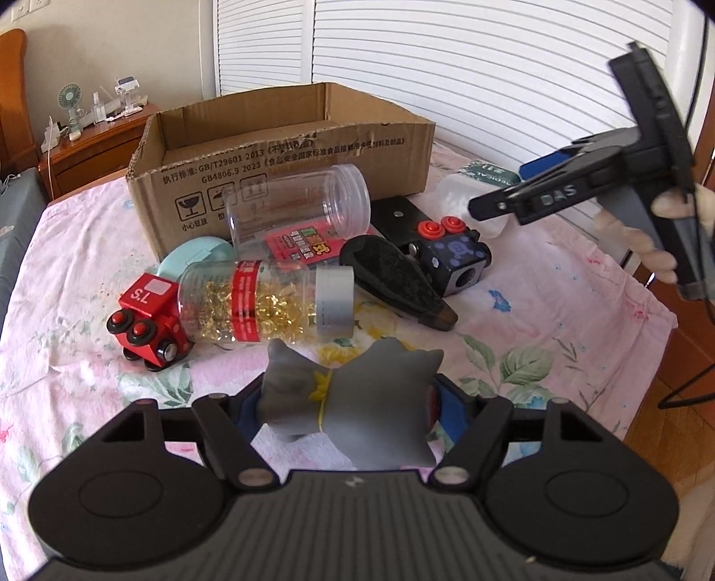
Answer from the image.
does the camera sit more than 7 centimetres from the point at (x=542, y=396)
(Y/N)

Y.

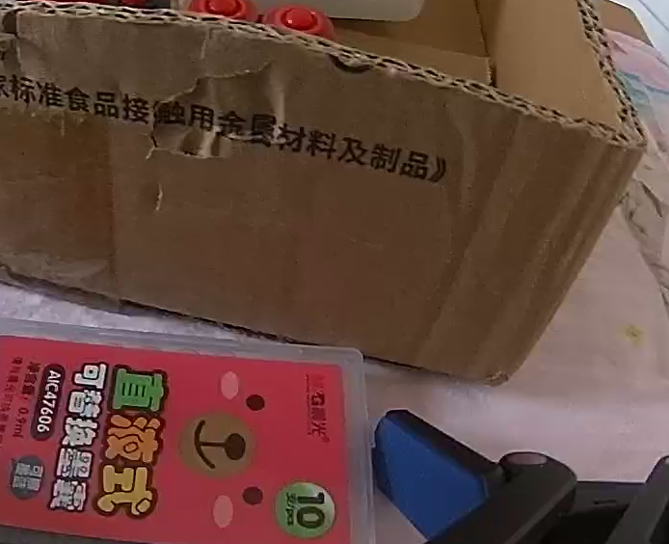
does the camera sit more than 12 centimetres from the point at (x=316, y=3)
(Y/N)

Y.

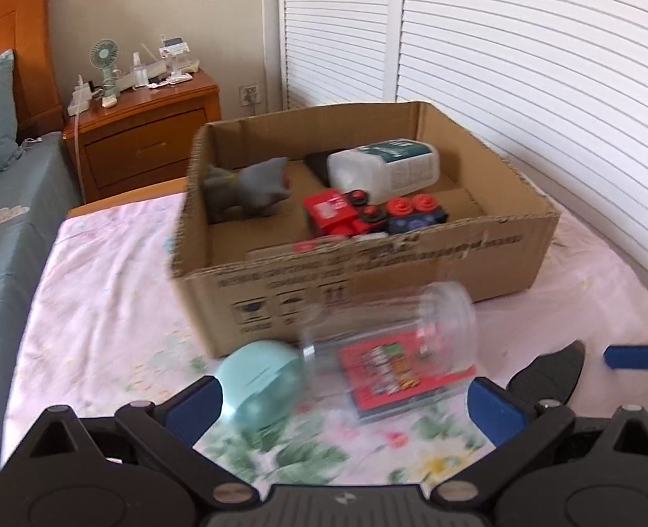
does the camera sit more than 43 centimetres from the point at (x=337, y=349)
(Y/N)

N.

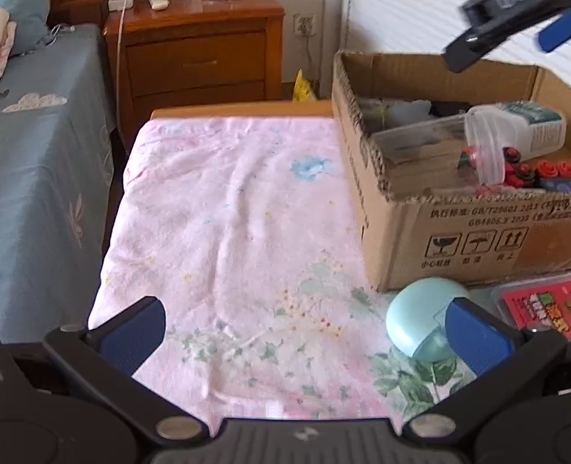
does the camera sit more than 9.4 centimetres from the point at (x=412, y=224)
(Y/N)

Y.

